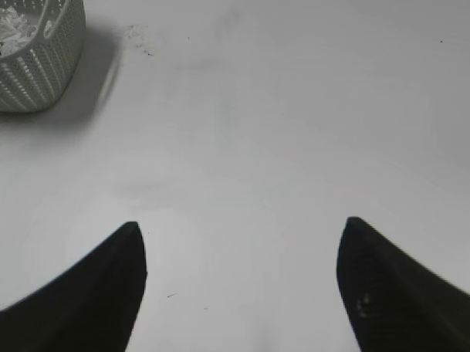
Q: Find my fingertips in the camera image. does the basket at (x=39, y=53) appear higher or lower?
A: higher
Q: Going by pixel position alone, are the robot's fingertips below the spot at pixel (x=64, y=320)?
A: no
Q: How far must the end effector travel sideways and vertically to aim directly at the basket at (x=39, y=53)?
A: left: 16.2 centimeters and up: 3.2 centimeters
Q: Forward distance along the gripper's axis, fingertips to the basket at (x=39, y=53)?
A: ~22.5 centimeters
